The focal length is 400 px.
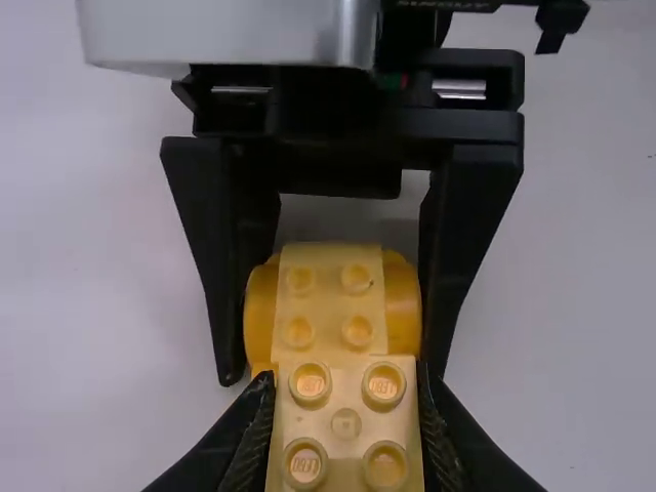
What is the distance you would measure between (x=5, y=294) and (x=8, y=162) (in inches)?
3.29

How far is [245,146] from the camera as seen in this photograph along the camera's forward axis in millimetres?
119

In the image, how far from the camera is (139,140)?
0.697ft

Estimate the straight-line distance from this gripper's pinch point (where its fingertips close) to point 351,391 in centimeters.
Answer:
0.3

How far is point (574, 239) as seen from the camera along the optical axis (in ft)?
0.573

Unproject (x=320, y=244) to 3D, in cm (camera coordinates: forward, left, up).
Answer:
(12.9, 0.5, 0.2)

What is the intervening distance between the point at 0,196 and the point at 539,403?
0.825 ft

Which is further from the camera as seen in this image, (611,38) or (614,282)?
(611,38)

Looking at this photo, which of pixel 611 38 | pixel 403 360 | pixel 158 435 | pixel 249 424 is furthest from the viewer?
pixel 611 38

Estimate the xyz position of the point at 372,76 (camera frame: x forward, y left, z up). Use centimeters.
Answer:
(10.7, -1.0, 4.7)

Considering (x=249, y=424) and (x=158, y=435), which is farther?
(x=158, y=435)

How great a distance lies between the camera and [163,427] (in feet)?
0.438

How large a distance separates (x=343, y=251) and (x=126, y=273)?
0.328 feet

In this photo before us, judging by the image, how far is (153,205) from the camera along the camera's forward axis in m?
0.187

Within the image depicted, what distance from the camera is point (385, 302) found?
0.392 feet

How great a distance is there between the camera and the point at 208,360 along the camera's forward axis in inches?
5.75

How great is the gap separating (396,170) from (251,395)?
0.334 feet

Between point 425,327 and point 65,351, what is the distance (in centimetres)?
13.2

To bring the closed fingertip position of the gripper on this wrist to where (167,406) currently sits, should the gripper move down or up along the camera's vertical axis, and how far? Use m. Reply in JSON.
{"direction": "down", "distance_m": 0.020}

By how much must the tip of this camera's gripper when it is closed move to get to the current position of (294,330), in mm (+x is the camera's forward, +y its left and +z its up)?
(17, 12, 12)

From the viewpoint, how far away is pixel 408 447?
86 millimetres

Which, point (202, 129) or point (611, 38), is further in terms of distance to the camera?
point (611, 38)

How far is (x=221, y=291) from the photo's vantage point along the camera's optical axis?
12.4 cm

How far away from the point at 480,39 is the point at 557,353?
215mm

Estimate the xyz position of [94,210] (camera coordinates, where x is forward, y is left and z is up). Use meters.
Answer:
(0.186, 0.113, 0.018)

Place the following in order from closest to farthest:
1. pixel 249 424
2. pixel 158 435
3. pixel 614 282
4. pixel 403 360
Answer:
pixel 249 424, pixel 403 360, pixel 158 435, pixel 614 282

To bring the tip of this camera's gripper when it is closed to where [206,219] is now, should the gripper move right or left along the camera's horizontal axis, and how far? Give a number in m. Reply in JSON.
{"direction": "left", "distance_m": 0.039}
